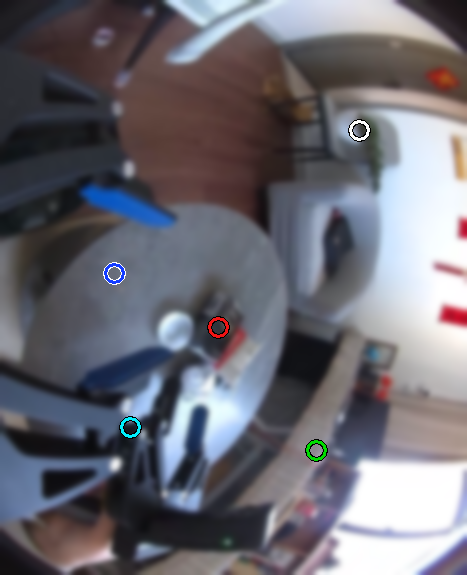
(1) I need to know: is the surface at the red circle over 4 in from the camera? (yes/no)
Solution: yes
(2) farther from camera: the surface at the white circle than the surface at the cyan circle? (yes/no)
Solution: yes
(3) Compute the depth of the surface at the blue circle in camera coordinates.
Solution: 6.6 in
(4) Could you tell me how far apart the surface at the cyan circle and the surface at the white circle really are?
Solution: 54.3 in
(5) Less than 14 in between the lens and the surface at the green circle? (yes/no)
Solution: no
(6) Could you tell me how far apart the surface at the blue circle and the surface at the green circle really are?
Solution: 41.7 in
